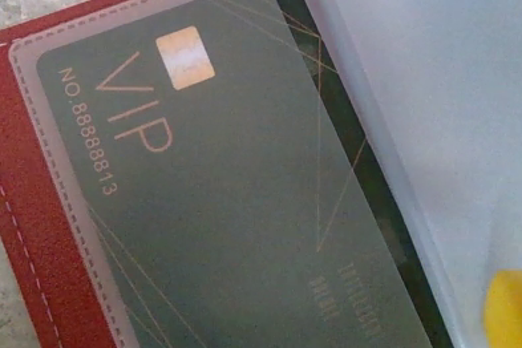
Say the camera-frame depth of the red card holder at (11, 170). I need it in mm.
about 99 millimeters
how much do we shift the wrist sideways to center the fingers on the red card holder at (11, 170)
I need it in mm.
left by 41 millimeters
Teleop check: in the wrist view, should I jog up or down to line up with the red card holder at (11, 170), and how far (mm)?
up by 18 millimeters
